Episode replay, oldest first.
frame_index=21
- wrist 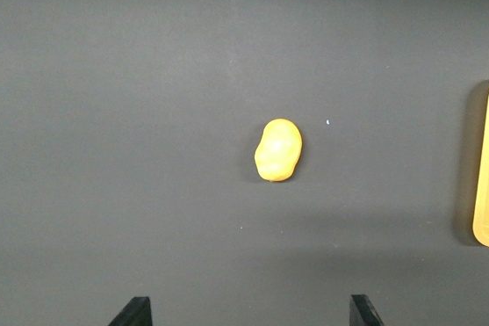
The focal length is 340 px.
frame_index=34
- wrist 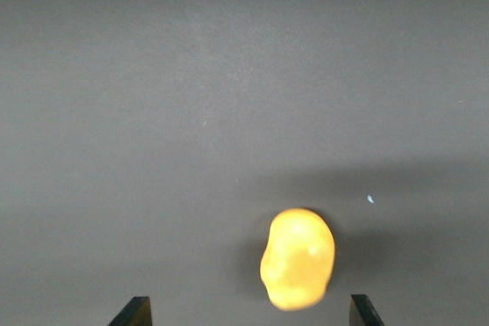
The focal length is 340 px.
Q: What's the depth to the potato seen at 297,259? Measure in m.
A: 0.295 m.
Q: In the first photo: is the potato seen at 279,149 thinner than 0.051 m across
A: No.
